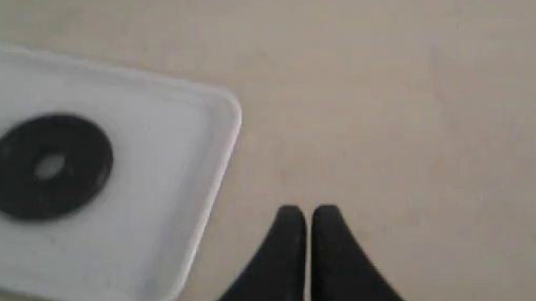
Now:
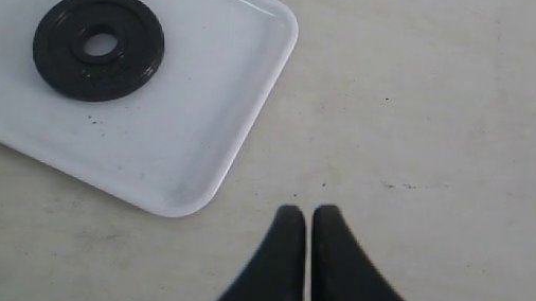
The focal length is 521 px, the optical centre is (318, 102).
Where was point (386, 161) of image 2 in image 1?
[346, 216]
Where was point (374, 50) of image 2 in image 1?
[316, 113]
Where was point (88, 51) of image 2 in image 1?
[37, 174]
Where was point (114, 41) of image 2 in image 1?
[62, 160]
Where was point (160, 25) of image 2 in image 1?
[105, 135]
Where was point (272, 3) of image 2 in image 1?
[211, 91]
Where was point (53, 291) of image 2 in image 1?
out of view
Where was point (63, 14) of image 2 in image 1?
[9, 144]
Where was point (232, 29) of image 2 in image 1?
[177, 122]
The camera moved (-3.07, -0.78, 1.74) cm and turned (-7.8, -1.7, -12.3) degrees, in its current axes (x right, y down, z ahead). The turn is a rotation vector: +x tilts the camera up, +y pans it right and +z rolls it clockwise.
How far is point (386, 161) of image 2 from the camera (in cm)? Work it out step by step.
Same point in image 1: (346, 216)
Lens distortion: small
Without the rotation = (346, 216) rotated by (7.8, 1.7, 12.3) degrees = (344, 149)
Parallax in x = 344 - 386 = -42 px
Pixels from centre = 344 - 318 = 26 px
Depth = (focal length * move right - pixels from centre * move ahead) / parallax = (521 * (-3.07) - 26 * 1.74) / (-42) = (-1599.47 - 45.24) / (-42) = -1644.71 / (-42) = 39.2 cm
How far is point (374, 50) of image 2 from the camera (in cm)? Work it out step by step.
Same point in image 1: (316, 113)
Lens distortion: small
Without the rotation = (316, 113) rotated by (7.8, 1.7, 12.3) degrees = (337, 43)
Parallax in x = 337 - 374 = -37 px
Pixels from centre = 337 - 318 = 19 px
Depth = (focal length * move right - pixels from centre * move ahead) / parallax = (521 * (-3.07) - 19 * 1.74) / (-37) = (-1599.47 - 33.06) / (-37) = -1632.53 / (-37) = 44.1 cm
